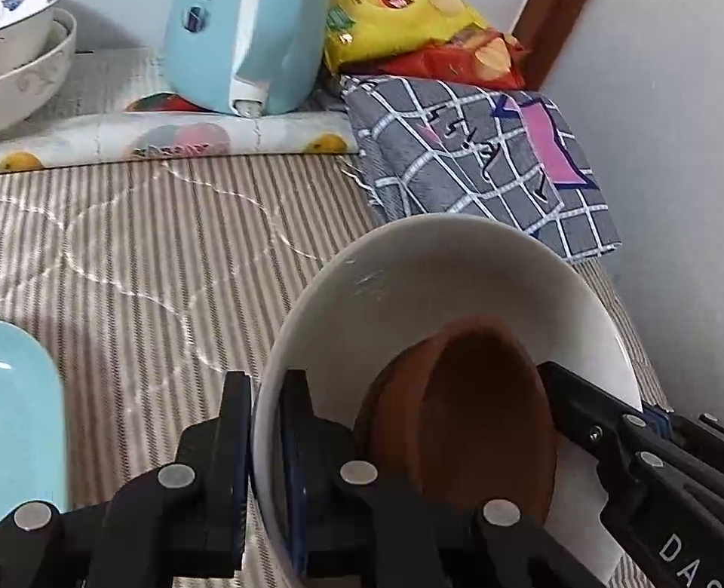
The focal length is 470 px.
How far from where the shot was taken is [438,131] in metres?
0.37

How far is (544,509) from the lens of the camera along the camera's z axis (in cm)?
12.6

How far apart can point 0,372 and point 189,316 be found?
0.390 feet

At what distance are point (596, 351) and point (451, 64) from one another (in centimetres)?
37.0

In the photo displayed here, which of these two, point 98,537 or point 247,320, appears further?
point 247,320

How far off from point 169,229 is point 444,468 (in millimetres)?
246

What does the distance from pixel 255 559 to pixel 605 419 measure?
0.591 ft

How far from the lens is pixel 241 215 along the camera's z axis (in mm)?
321

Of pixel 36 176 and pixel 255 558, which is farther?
pixel 36 176

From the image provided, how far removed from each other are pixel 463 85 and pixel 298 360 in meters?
0.36

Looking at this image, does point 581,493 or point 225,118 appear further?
point 225,118

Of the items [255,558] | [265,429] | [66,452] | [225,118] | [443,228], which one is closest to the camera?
[265,429]

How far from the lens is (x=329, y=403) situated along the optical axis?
0.420 feet

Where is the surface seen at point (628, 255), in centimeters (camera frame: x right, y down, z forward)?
(36.1, -4.4, 54.5)

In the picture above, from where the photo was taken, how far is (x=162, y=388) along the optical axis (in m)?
0.24

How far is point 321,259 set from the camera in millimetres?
325

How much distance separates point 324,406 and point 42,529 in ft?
0.27

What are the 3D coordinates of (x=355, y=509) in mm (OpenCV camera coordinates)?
(0, 38, 76)

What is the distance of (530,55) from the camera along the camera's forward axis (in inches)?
23.28

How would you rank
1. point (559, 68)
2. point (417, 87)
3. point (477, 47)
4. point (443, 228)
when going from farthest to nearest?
point (559, 68)
point (477, 47)
point (417, 87)
point (443, 228)

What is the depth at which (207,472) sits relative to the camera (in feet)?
0.26

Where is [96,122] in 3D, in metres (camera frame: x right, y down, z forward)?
(-0.200, -0.133, 0.295)

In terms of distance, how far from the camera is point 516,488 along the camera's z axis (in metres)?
0.13
